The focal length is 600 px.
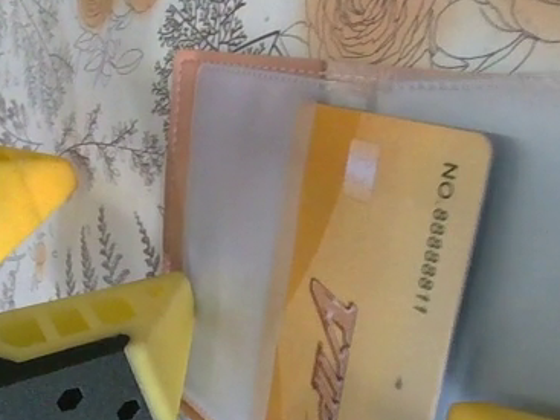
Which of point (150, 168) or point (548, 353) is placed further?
point (150, 168)

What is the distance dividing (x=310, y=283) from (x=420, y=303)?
2.9cm

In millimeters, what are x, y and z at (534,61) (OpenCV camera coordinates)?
(42, -25, 104)

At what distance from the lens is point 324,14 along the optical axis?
0.459 ft

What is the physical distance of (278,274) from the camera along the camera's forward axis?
14.1 cm

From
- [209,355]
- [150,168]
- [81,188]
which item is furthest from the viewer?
[81,188]

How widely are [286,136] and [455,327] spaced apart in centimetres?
5.5

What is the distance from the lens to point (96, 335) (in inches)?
5.28

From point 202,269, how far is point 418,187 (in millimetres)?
74

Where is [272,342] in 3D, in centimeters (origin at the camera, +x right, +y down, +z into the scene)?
(-0.2, 3.2, 14.3)

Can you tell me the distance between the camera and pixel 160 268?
187 mm

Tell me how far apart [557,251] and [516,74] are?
1.20 inches

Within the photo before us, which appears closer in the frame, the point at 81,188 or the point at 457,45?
the point at 457,45

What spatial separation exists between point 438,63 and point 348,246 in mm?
39

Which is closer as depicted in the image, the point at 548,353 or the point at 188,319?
the point at 548,353

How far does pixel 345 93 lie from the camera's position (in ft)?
0.427

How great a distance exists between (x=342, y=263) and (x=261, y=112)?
0.042 meters

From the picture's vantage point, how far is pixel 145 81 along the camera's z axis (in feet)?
0.664

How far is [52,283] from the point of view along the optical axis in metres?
0.265

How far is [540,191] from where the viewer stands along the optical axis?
0.102 metres

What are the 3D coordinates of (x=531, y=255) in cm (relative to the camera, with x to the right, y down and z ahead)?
(4.1, 0.8, 10.3)

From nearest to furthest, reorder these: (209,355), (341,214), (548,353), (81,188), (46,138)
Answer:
(548,353) → (341,214) → (209,355) → (81,188) → (46,138)

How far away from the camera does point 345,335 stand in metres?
0.124
